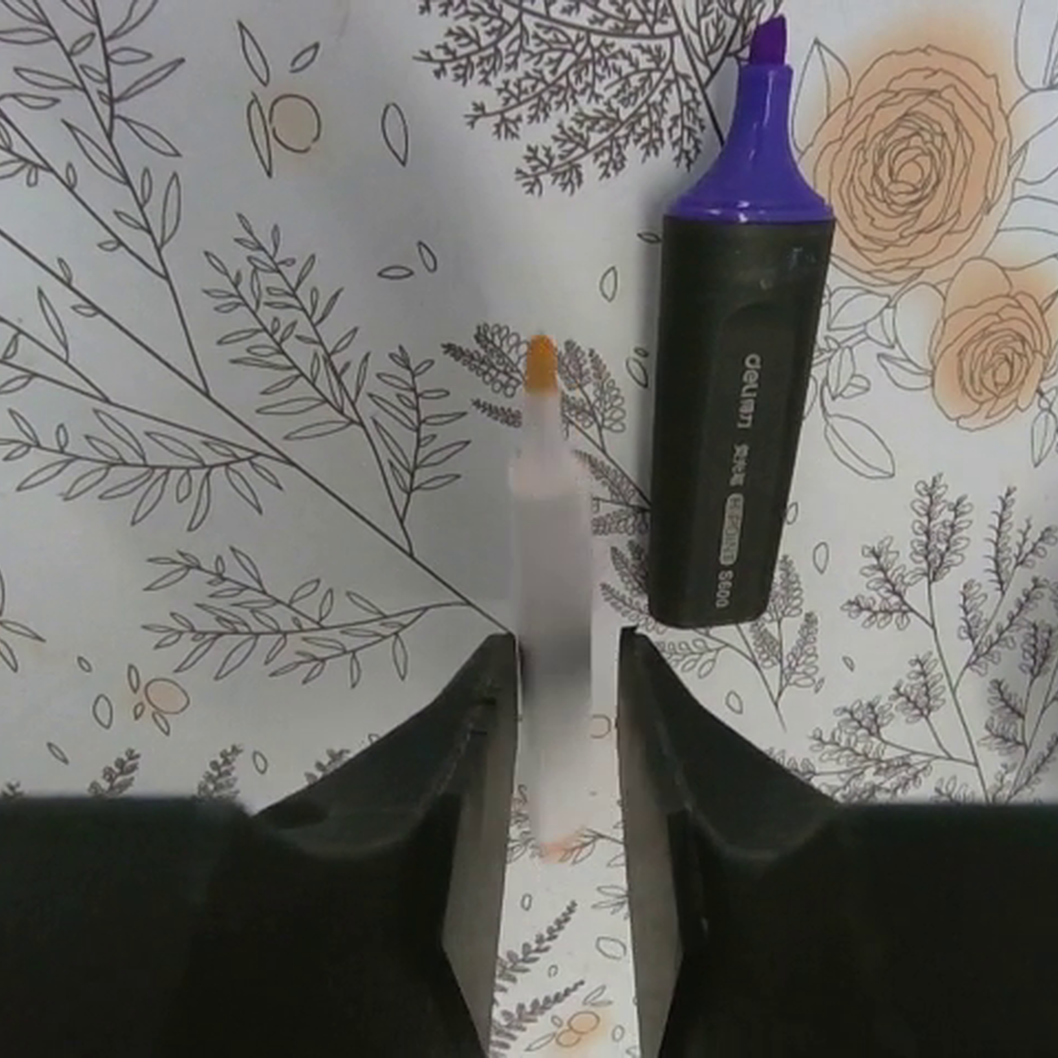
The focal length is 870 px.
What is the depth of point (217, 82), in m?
0.118
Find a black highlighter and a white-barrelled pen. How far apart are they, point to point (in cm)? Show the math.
Black highlighter: pixel (732, 419), depth: about 14.2 cm
White-barrelled pen: pixel (549, 552), depth: about 14.7 cm
Difference in the image plane: about 3.7 cm
Depth difference = 14.7 - 14.2 = 0.5 cm
Distance = sqrt(difference in the image plane^2 + depth difference^2) = sqrt(3.7^2 + 0.5^2) = 3.7 cm
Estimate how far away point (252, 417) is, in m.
0.138
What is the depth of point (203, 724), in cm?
15.9
